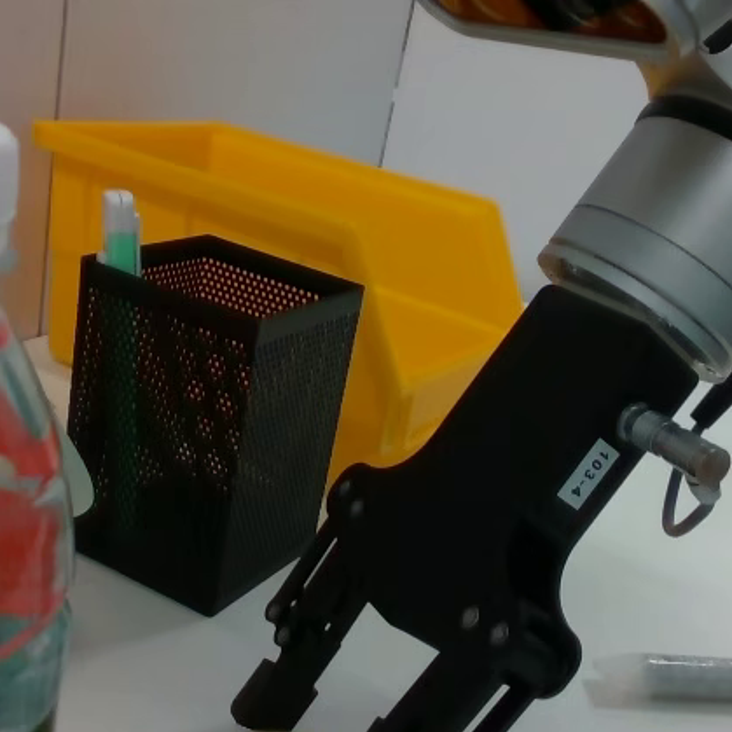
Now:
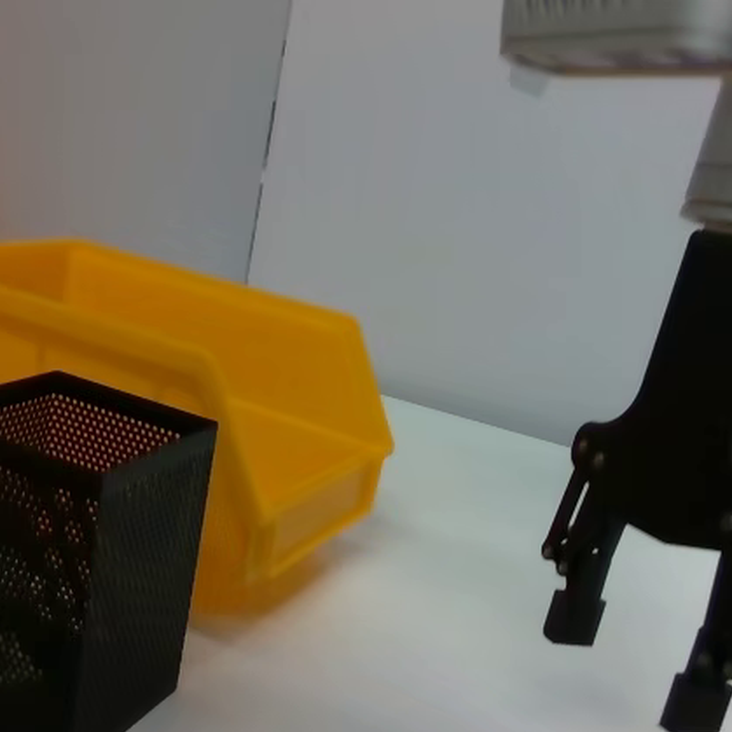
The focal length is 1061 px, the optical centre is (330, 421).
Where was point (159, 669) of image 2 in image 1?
[302, 519]
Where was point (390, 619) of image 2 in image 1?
hidden
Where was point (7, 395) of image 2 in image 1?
[163, 255]
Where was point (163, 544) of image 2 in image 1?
[308, 400]
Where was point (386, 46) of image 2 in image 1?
out of view
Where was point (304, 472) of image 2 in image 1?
[438, 357]
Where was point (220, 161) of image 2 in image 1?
[359, 52]
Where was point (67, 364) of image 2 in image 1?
[216, 231]
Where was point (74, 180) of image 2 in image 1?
[217, 64]
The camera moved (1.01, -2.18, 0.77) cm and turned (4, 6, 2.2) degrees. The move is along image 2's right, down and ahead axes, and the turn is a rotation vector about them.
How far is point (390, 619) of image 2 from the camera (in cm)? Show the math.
Same point in image 1: hidden, so can't triangulate
Depth: about 49.8 cm
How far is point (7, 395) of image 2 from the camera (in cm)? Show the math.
Same point in image 1: (163, 255)
Lens distortion: small
Corrected for the turn = (163, 255) rotated by (-4, -6, -2.2) degrees = (44, 336)
Shift in y = 336 - 395 = -59 px
Pixels from centre = 336 - 421 = -85 px
Depth = (focal length * move down - pixels from centre * move ahead) / shift = (1061 * (-2.18) - (-85) * 0.77) / (-59) = (-2312.98 - (-65.45)) / (-59) = -2247.53 / (-59) = 38.1 cm
